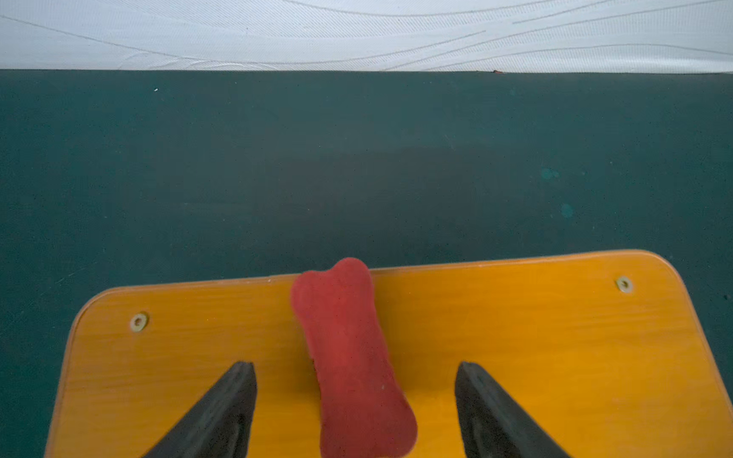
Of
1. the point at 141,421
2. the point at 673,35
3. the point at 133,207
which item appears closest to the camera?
the point at 141,421

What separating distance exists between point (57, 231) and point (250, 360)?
0.305 metres

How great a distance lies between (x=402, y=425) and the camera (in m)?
0.108

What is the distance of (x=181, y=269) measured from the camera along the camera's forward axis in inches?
10.77

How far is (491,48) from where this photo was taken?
13.26 inches

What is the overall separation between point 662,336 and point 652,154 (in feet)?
0.966

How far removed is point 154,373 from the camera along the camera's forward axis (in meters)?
0.126

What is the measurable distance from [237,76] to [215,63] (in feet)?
0.084

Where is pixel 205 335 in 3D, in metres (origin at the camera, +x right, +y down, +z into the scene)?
(-0.076, 0.046, 0.132)

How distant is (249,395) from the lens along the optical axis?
98mm

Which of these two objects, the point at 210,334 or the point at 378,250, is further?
the point at 378,250

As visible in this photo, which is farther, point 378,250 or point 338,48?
point 338,48

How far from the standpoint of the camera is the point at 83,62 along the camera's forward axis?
29.1cm

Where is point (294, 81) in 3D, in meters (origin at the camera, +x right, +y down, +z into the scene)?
(-0.088, -0.168, 0.338)

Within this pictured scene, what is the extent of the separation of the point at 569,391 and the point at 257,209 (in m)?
0.274

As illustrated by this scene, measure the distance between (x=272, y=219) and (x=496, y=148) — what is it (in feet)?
0.843

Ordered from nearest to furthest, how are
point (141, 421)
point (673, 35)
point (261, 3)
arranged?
point (141, 421) < point (261, 3) < point (673, 35)

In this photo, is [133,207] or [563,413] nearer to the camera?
[563,413]

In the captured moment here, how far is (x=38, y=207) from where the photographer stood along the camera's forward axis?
0.283 m

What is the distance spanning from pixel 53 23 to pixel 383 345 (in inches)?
15.76

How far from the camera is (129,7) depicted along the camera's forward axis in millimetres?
248

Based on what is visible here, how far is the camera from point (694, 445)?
0.126 m

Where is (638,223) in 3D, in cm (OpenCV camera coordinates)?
(28.1, -0.6, 30.6)
